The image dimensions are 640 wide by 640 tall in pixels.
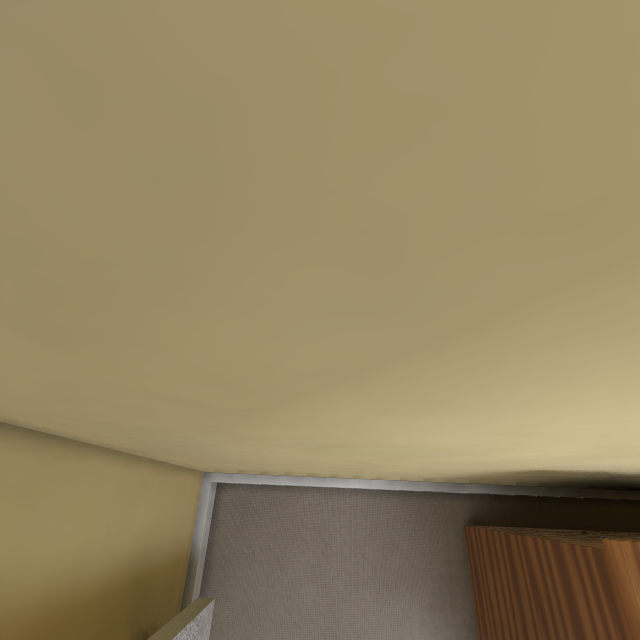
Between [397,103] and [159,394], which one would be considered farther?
[159,394]

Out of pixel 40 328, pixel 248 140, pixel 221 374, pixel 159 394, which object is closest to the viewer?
pixel 248 140

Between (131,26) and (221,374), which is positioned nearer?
(131,26)

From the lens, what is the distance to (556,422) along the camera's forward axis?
0.372 metres

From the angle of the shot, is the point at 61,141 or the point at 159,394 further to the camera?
the point at 159,394

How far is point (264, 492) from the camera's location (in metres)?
1.472

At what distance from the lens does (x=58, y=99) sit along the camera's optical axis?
0.275 ft

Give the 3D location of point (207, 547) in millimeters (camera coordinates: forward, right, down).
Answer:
(1381, -446, 901)

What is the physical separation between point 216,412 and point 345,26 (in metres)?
0.384

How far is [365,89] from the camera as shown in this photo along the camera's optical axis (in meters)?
0.079

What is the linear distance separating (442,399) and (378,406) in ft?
0.203

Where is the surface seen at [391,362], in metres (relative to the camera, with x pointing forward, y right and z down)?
(0.232, 0.048, 0.028)

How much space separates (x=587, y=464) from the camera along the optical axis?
69.4cm

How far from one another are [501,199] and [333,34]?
0.067m

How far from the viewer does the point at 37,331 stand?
0.686 feet

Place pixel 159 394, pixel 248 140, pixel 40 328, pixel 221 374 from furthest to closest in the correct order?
pixel 159 394, pixel 221 374, pixel 40 328, pixel 248 140

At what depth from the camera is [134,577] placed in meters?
0.903

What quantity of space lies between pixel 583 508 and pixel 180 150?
6.411 ft

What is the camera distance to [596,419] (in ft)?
1.158

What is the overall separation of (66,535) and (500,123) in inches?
35.02

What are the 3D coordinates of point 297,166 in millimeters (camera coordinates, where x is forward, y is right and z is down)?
(98, -6, -43)

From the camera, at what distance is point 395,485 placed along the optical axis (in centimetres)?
140.6

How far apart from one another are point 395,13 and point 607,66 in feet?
0.153
